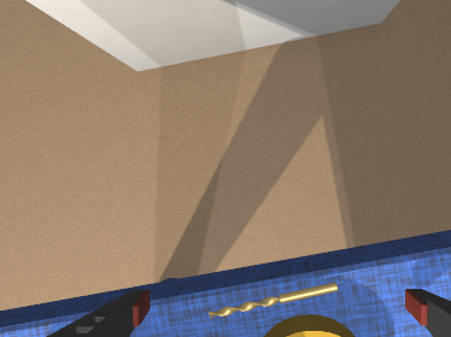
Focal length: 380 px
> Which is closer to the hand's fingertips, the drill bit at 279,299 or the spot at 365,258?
The drill bit at 279,299
